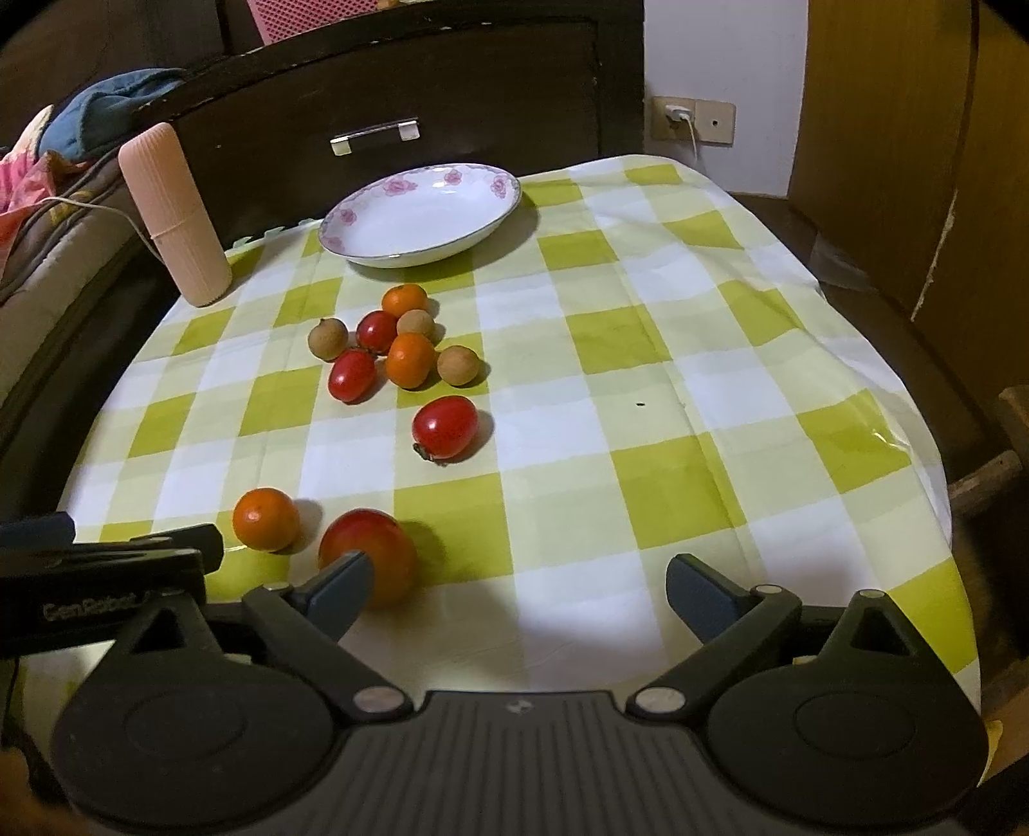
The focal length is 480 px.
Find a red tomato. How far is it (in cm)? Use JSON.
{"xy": [444, 427], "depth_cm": 24.1}
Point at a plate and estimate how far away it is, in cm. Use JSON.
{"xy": [419, 216], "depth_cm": 42.4}
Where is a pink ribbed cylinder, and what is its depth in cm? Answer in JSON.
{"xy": [159, 178], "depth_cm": 27.6}
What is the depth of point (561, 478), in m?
0.241
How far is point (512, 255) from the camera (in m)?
0.375
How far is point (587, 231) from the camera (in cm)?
38.6
